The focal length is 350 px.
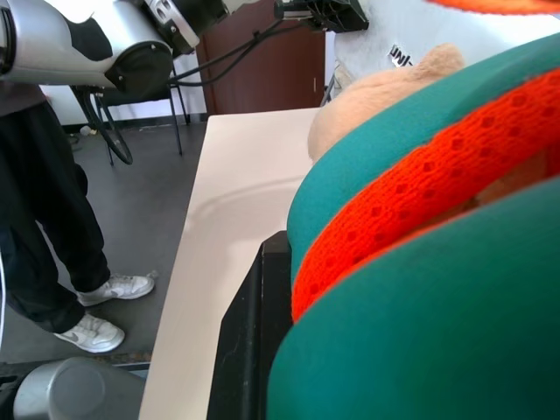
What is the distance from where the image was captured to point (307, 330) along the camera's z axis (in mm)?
57

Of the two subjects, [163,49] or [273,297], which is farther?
[163,49]

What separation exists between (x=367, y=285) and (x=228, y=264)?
31.8 centimetres

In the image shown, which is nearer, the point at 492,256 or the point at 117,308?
the point at 492,256

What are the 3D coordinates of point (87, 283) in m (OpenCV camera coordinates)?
(-0.556, 0.221, 1.019)

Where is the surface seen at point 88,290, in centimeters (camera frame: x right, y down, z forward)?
(-56.1, 24.2, 103.2)

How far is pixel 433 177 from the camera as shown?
0.05 metres

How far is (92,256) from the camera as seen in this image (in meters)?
0.99

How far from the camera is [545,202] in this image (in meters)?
0.04

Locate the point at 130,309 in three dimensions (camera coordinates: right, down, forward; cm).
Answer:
(-45.2, 31.3, 107.6)

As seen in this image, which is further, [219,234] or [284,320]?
[219,234]

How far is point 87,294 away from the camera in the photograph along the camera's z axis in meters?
1.04

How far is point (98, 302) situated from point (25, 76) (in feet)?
3.18

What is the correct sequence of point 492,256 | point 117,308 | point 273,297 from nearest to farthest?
point 492,256, point 273,297, point 117,308

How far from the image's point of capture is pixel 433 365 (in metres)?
0.05

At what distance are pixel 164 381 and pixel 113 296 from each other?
92.1 cm

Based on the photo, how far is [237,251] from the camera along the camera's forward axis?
0.38m

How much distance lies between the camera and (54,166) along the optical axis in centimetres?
84.3

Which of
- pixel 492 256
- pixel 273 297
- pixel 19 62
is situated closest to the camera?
pixel 492 256

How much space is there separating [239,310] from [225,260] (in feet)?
0.99

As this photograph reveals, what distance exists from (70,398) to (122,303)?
2.638ft

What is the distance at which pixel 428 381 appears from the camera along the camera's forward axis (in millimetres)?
49

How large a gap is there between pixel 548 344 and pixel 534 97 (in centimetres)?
3.6
